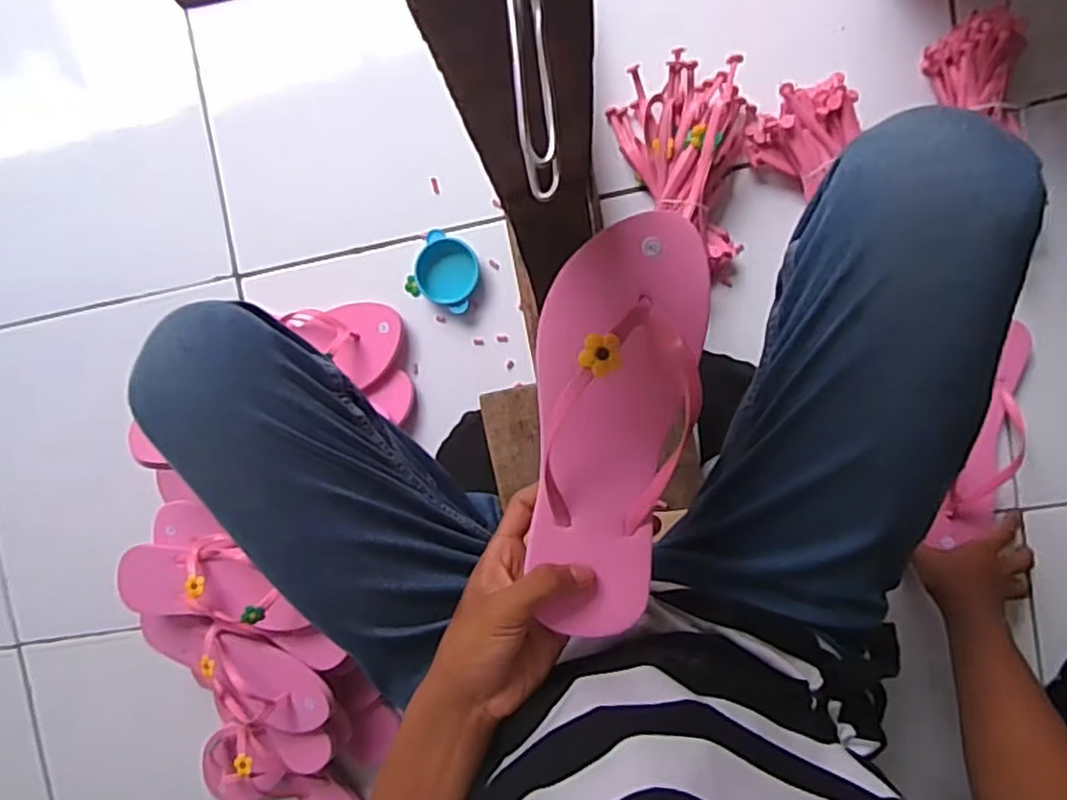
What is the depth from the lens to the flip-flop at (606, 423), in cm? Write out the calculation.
Edges: (635, 214), (590, 637)
Actual span parallel to the image plane ≈ 23.8 cm
Apparent span = √((635 - 590)² + (637 - 214)²) = 425 px
Focal length ≈ 690 px
Depth = focal length · actual span / apparent span = 690 · 23.8 / 425 = 38.6 cm
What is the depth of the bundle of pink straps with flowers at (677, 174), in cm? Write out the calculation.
Edges: (738, 53), (715, 283)
Actual span parallel to the image plane ≈ 23.2 cm
Apparent span = √((738 - 715)² + (283 - 53)²) = 231 px
Depth = focal length · actual span / apparent span = 690 · 23.2 / 231 = 69.3 cm
